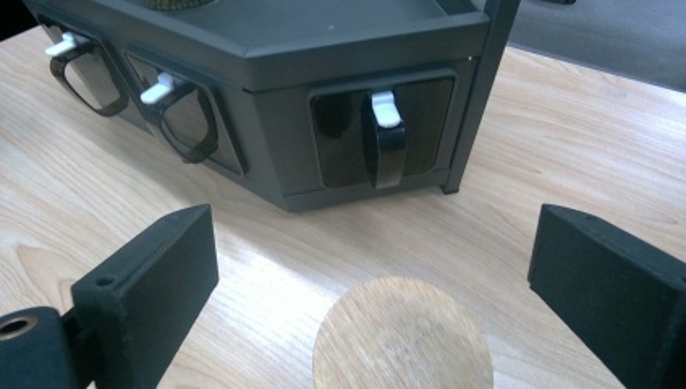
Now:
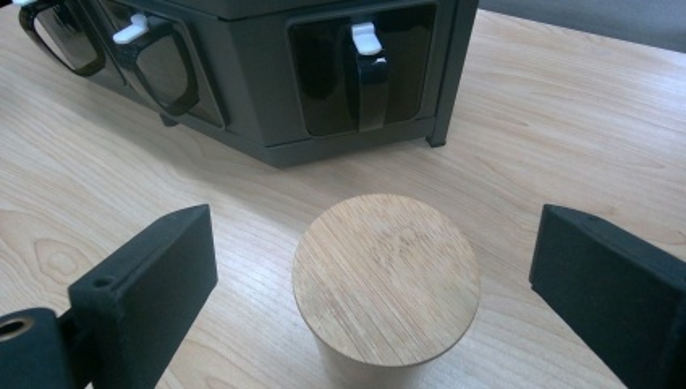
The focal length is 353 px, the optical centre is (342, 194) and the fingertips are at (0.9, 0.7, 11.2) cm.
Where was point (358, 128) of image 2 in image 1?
[374, 184]
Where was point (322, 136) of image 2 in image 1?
[338, 188]
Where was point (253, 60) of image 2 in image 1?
[274, 125]
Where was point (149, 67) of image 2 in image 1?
[172, 115]
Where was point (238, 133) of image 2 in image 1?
[256, 181]
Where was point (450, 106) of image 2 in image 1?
[465, 159]
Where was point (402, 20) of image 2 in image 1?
[421, 90]
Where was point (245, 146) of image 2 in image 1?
[261, 192]
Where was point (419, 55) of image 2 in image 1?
[437, 118]
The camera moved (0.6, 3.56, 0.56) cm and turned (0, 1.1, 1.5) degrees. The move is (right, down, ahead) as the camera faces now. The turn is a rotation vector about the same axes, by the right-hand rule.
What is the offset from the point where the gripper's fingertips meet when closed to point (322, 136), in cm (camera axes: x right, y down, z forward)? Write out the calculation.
Match in image 1: (338, 188)
Lens distortion: small
Corrected for the turn = (338, 188) rotated by (0, -1.1, -1.5) degrees = (331, 188)
Disparity in y = 188 - 136 = 52 px
Pixels from centre = 188 - 194 = -6 px
Depth = (focal length · move down - pixels from centre · move ahead) / disparity = (353 · 3.56 - (-6) · 0.56) / 52 = (1256.68 - (-3.36)) / 52 = 1260.04 / 52 = 24.2 cm
Right of the camera = (x - centre x) · depth / focal length = (322 - 342) · 24.2 / 353 = -1.4 cm
Down from the camera = (y - centre y) · depth / focal length = (136 - 194) · 24.2 / 353 = -4.0 cm
From the fingertips = (right, down, depth) - fingertips = (-1.4, -4.0, 24.2) - (0.9, 0.7, 11.2) = (-2.3, -4.7, 13.0) cm
Between the fingers? no
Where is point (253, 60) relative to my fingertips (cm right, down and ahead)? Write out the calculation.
Match in image 1: (274, 125)
Lens distortion: small
Corrected for the turn = (274, 125) rotated by (0, -1.1, -1.5) degrees = (265, 127)
Disparity in y = 127 - 60 = 67 px
Pixels from centre = 127 - 194 = -67 px
Depth = (focal length · move down - pixels from centre · move ahead) / disparity = (353 · 3.56 - (-67) · 0.56) / 67 = (1256.68 - (-37.52)) / 67 = 1294.2 / 67 = 19.3 cm
Right of the camera = (x - centre x) · depth / focal length = (253 - 342) · 19.3 / 353 = -4.9 cm
Down from the camera = (y - centre y) · depth / focal length = (60 - 194) · 19.3 / 353 = -7.3 cm
From the fingertips = (right, down, depth) - fingertips = (-4.9, -7.3, 19.3) - (0.9, 0.7, 11.2) = (-5.8, -8.0, 8.1) cm
Between the fingers? no
